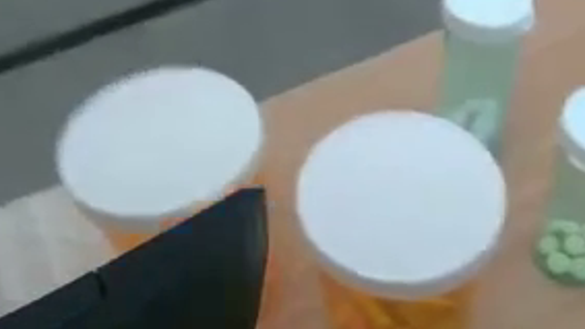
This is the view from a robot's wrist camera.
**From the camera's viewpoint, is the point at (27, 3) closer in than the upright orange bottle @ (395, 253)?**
no

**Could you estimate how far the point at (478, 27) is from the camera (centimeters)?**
18.4 centimeters

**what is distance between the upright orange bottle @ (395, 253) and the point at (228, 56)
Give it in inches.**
62.6 inches

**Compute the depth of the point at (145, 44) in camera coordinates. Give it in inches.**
68.7 inches

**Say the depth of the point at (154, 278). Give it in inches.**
3.1 inches

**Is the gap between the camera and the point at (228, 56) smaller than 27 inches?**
no

